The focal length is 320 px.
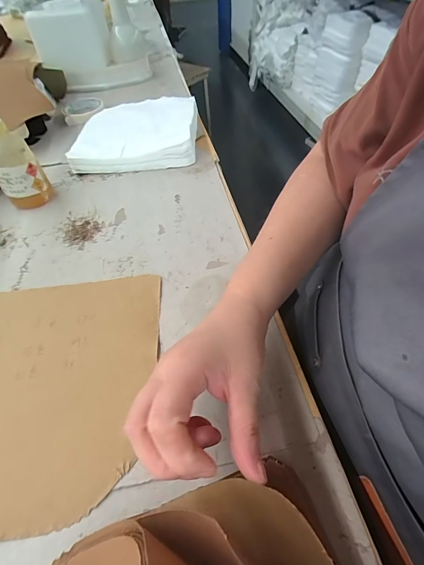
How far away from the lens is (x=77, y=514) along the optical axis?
0.768 feet

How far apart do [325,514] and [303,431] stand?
0.182ft

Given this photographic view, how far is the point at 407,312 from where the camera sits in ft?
0.61

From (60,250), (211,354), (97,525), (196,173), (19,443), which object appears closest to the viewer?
(211,354)

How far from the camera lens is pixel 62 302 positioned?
359mm

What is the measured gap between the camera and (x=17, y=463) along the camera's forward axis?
256 millimetres

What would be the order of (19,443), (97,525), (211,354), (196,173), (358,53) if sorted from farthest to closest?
(358,53), (196,173), (19,443), (97,525), (211,354)

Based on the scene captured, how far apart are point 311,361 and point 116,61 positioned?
0.89 m

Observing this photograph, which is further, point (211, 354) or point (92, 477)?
point (92, 477)

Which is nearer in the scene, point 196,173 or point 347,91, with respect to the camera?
point 196,173

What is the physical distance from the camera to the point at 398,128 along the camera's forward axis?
0.676 ft

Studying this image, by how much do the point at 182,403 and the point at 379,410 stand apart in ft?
0.50

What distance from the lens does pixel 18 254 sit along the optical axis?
0.42 m

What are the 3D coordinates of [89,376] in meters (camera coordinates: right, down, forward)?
(-0.116, 0.089, 0.303)

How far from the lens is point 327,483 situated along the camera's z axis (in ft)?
0.77

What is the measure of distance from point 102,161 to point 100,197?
8.2 centimetres

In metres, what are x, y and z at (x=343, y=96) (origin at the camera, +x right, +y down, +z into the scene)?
(0.735, -1.037, 1.781)

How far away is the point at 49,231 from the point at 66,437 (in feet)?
0.95

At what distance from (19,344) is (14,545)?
6.67 inches

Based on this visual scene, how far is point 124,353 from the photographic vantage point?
318 millimetres

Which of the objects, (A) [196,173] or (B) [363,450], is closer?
(B) [363,450]

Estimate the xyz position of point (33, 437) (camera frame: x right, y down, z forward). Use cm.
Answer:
(-15.0, 13.0, 26.8)

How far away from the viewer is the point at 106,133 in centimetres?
57.9
